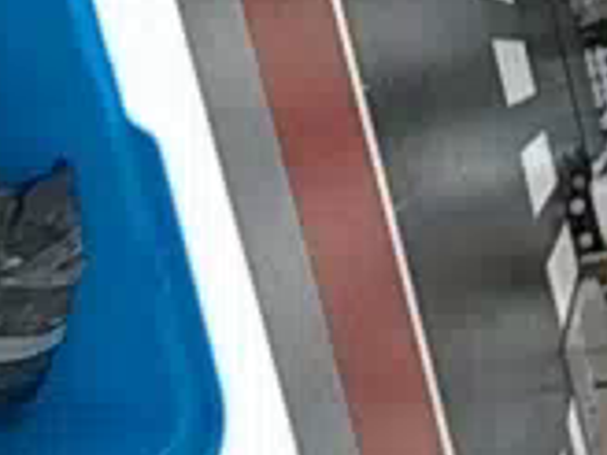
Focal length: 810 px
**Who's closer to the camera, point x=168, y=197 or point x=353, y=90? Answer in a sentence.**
That would be point x=168, y=197.

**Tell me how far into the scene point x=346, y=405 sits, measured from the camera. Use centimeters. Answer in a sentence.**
It's roughly 252 cm from the lens.

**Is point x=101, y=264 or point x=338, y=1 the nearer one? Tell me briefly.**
Point x=101, y=264, by the look of it.

